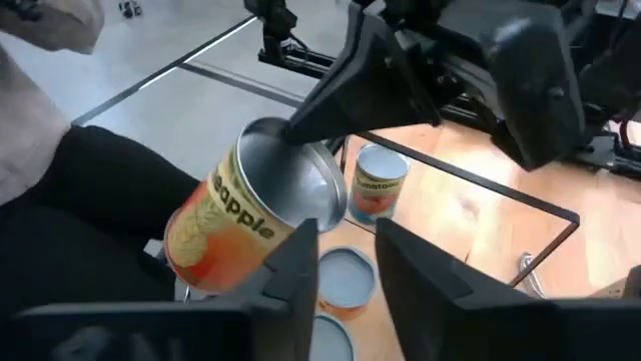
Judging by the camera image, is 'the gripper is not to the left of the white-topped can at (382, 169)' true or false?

false

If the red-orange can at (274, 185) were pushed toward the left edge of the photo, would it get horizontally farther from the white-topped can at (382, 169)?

yes

